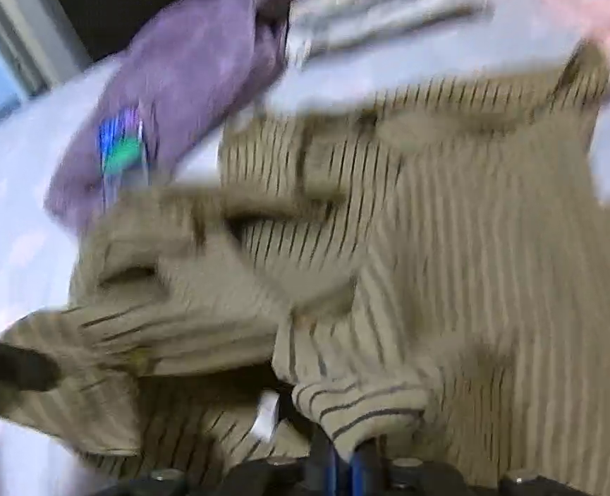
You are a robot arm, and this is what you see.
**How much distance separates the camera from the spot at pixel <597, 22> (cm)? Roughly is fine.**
61

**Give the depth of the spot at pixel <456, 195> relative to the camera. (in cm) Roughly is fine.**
45

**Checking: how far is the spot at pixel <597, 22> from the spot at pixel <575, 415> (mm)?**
583

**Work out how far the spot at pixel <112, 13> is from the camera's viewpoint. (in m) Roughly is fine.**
2.03

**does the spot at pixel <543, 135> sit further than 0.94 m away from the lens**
Nope

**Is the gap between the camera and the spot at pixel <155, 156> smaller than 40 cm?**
Nope

